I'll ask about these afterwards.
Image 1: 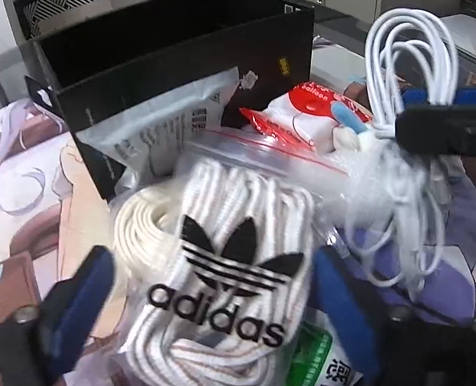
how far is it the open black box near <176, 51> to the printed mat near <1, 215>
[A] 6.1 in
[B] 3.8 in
[A]
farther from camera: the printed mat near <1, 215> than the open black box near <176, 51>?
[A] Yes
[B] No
[A]
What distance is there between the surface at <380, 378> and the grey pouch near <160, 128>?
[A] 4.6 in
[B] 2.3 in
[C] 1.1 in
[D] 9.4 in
[A]
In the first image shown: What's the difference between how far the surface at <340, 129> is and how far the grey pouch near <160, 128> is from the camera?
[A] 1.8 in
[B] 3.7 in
[A]
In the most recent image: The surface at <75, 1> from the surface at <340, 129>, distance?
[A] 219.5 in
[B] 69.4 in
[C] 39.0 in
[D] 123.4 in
[B]
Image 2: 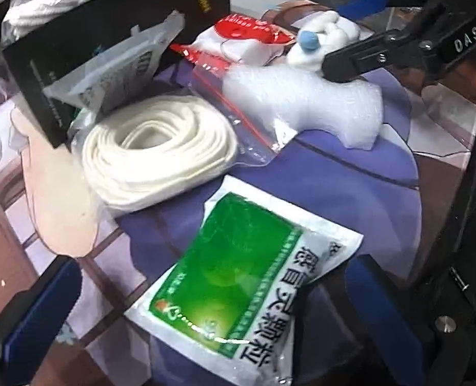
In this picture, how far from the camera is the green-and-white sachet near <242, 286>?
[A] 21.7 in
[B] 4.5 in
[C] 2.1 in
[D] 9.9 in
[B]
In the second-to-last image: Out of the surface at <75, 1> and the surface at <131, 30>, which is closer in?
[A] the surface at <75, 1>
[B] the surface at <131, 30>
[B]
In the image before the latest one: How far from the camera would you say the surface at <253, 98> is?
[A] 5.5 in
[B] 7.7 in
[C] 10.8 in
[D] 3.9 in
[B]
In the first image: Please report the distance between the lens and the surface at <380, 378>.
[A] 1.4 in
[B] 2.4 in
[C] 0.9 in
[B]
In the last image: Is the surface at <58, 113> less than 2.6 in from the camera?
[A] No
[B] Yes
[A]
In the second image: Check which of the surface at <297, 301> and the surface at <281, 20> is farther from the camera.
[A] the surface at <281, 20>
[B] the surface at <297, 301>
[A]
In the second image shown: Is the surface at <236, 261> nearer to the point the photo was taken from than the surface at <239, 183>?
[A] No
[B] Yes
[B]
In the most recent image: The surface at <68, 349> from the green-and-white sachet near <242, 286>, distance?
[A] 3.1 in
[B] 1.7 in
[A]
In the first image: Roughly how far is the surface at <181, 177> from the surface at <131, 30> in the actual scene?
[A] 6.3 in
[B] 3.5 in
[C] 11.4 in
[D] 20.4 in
[A]
